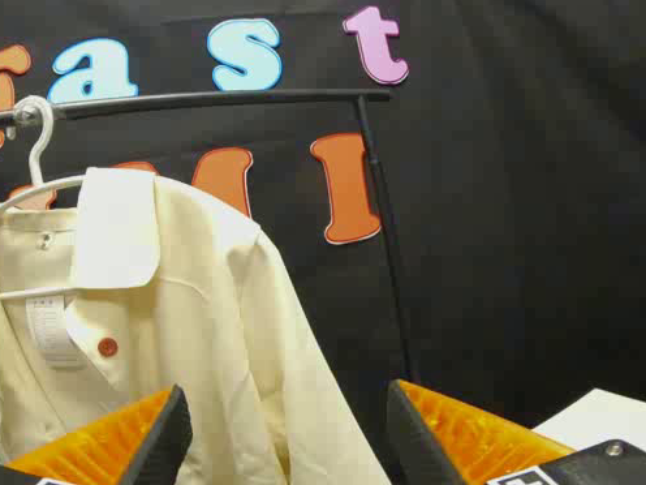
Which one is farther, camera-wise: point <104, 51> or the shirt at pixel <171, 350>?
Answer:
point <104, 51>
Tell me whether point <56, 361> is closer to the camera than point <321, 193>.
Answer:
yes
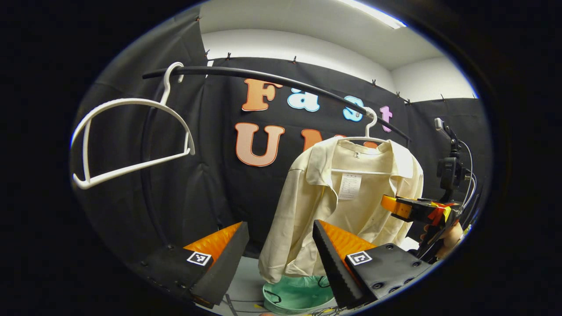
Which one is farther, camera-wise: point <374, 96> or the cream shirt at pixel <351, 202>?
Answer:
point <374, 96>
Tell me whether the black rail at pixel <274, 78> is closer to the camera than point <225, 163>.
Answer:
yes
